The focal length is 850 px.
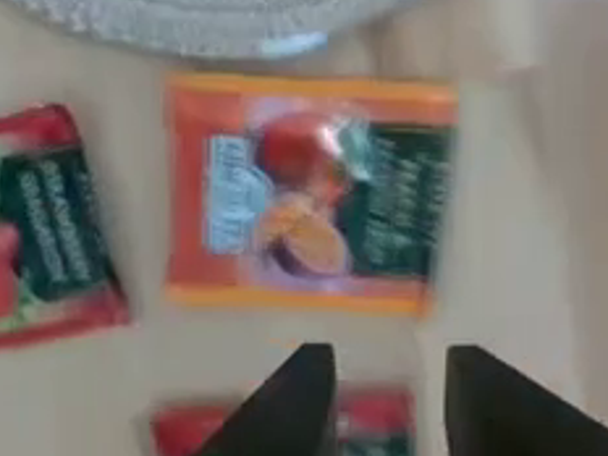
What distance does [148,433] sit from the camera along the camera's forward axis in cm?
25.5

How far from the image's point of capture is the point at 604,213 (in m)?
0.23

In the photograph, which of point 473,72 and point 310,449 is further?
point 473,72

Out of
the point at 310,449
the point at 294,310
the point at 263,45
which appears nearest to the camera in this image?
the point at 310,449

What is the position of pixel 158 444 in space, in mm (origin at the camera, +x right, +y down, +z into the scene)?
(-43, 64, 254)

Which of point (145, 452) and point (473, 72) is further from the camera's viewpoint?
point (145, 452)

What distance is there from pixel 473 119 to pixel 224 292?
0.08m

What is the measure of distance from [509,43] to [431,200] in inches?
1.84

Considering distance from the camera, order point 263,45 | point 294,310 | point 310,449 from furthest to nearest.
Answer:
1. point 294,310
2. point 263,45
3. point 310,449

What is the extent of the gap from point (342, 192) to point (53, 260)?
8.4cm

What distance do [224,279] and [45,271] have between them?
0.05 m

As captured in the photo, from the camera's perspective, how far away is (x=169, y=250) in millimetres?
243

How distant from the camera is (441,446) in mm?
251

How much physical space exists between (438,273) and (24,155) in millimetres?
120

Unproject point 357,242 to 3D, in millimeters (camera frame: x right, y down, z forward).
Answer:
(15, 4, 238)

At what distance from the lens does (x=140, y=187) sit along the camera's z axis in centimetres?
24.0

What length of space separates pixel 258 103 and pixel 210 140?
17 millimetres

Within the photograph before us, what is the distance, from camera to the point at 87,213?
0.783ft

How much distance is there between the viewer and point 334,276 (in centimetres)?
24.1

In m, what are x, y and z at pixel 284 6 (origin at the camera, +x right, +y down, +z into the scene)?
(-0.005, -0.057, 0.219)

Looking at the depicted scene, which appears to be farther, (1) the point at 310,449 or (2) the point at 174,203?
(2) the point at 174,203

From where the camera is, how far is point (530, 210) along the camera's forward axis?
0.773 feet

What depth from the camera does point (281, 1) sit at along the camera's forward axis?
0.719ft
